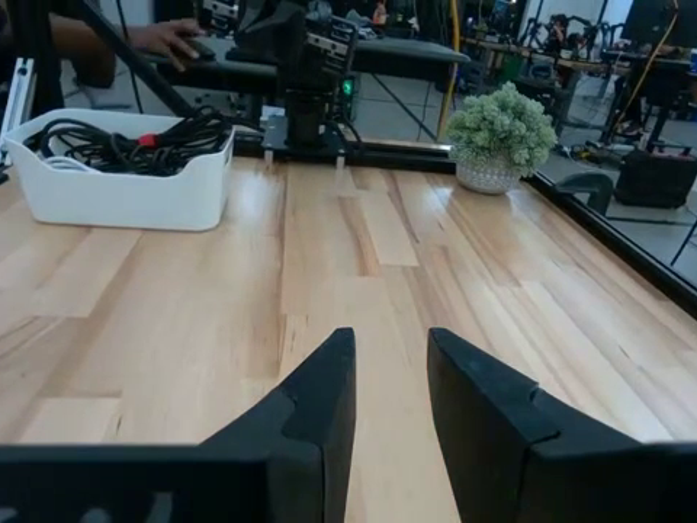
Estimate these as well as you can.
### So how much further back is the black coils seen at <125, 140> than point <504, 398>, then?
Approximately 44.9 centimeters.

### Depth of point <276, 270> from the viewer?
Its depth is about 44.6 centimeters.

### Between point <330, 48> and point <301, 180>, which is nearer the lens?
Closer: point <330, 48>

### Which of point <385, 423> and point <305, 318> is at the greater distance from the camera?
Point <305, 318>, it's more distant.

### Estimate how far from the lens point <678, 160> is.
Point <678, 160> sits about 337.0 centimeters away.

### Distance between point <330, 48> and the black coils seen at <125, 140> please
About 24.8 centimeters, straight-line.

